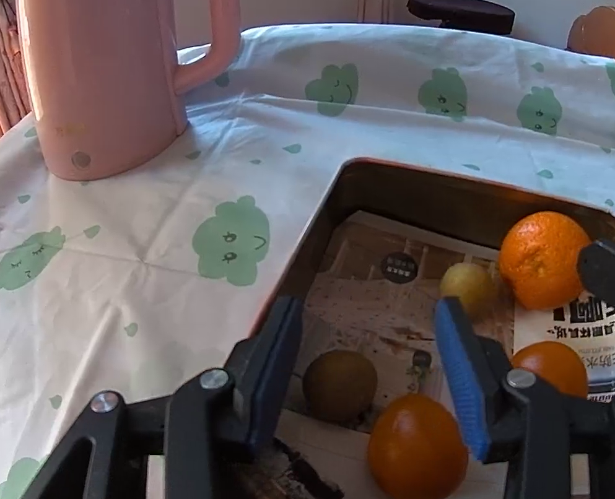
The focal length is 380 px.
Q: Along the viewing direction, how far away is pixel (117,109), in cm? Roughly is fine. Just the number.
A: 24
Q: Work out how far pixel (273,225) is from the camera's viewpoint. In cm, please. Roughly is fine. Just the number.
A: 22
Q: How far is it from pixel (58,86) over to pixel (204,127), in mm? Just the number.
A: 134
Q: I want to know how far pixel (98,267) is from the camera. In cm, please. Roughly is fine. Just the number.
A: 20
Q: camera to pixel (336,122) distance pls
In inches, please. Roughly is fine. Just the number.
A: 11
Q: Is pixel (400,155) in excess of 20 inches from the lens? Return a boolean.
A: False
